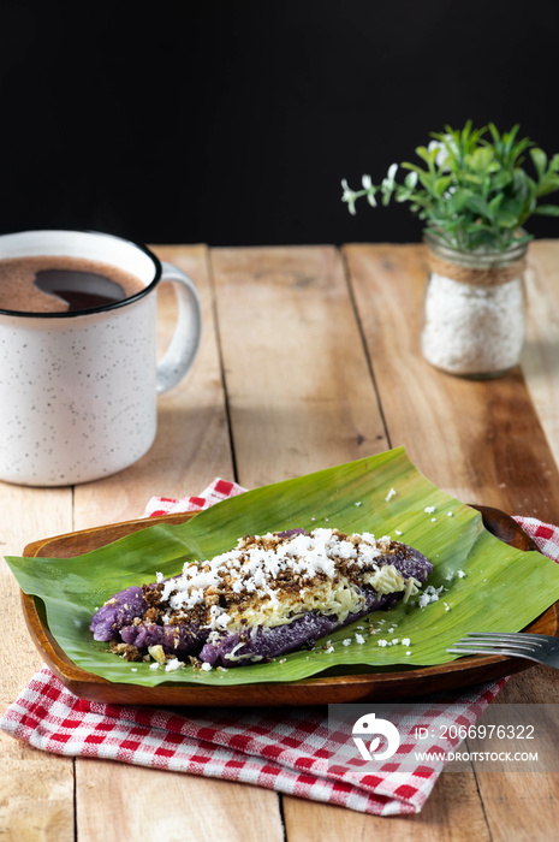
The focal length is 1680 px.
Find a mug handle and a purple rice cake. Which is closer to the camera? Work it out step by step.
Mug handle: pixel (182, 331), depth ≈ 88.5 cm
Purple rice cake: pixel (261, 598), depth ≈ 68.2 cm
Comparison: 68.2 < 88.5
Answer: purple rice cake
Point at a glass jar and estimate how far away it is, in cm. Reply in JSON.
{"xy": [474, 309], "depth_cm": 92.7}
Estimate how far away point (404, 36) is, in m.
1.134
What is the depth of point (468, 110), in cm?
116.4
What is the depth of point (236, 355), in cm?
97.9
